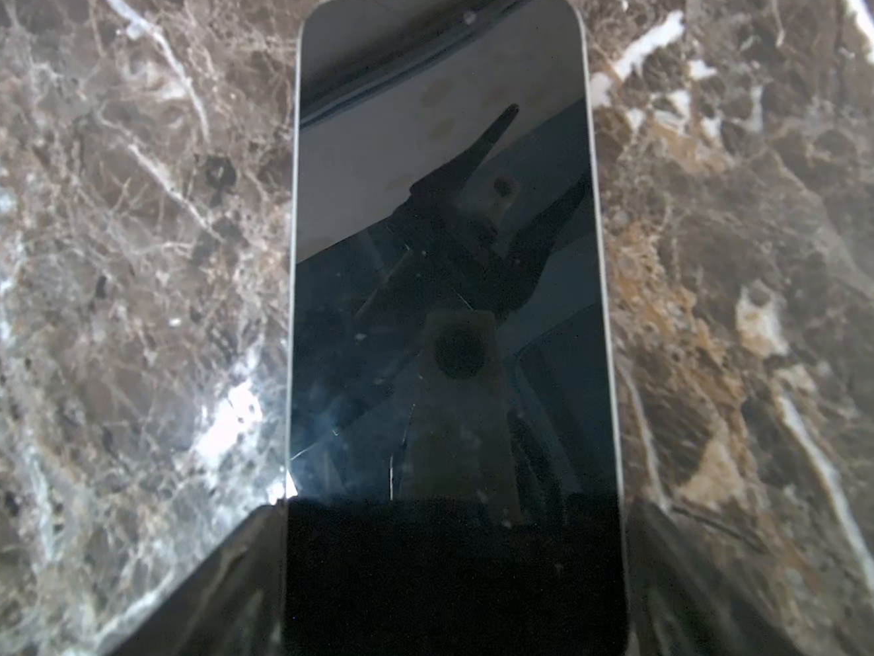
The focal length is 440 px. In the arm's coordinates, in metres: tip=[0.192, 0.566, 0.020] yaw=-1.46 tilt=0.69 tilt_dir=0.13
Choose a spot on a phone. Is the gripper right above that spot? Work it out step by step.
Phone: at (454, 225)
Spot straight below the gripper: (451, 527)
Offset right in the picture ≈ 0.001 m
Offset up in the picture ≈ 0.061 m
Picture right, in the arm's axes = (cos(yaw), sin(yaw)) = (cos(-1.46), sin(-1.46)) = (0.111, -0.994)
Picture up, in the arm's axes = (-sin(yaw), cos(yaw)) = (0.994, 0.111)
Move = offset right × picture right + offset up × picture up = 0.001 × (0.111, -0.994) + 0.061 × (0.994, 0.111) = (0.061, 0.006) m
New position = tip + move = (0.192, 0.566) + (0.061, 0.006) = (0.253, 0.572) m
Length of the move = √(0.061² + 0.006²) = 0.061 m
Lined up (within 0.02 m)? 0.061 ≥ 0.02, so no
